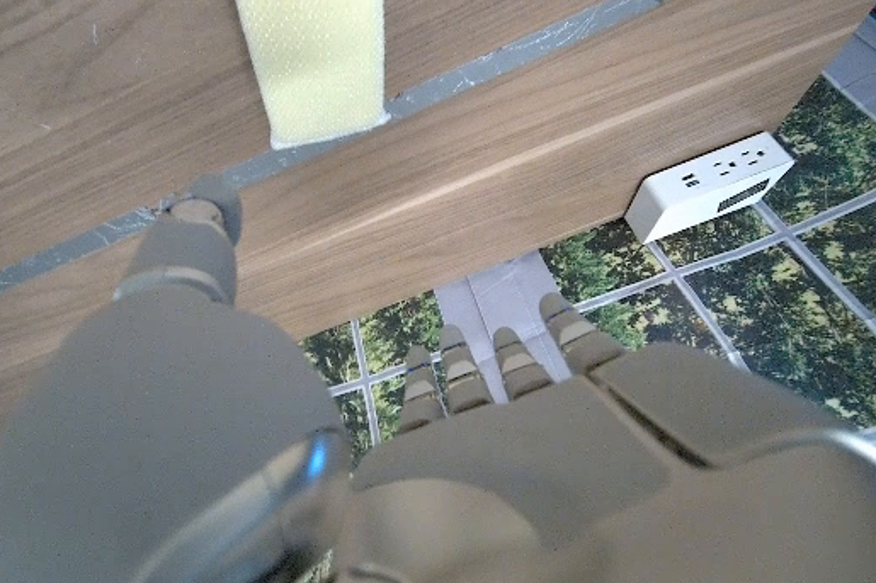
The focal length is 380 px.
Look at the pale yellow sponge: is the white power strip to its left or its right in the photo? right
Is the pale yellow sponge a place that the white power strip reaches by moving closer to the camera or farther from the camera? closer
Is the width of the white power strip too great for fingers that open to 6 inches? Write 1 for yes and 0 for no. 0
